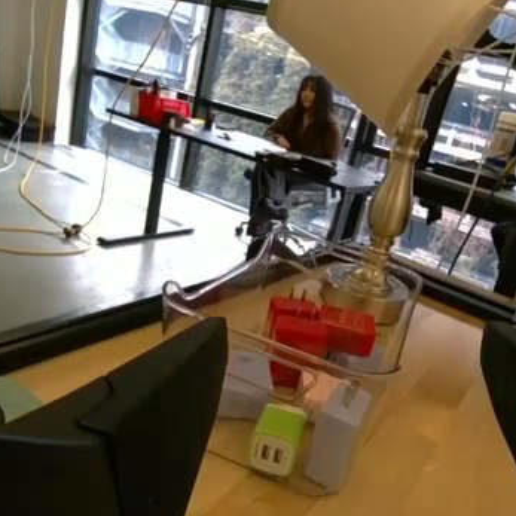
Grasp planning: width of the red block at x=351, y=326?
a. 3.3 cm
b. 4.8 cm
b
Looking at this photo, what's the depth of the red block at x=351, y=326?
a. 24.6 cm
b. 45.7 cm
b
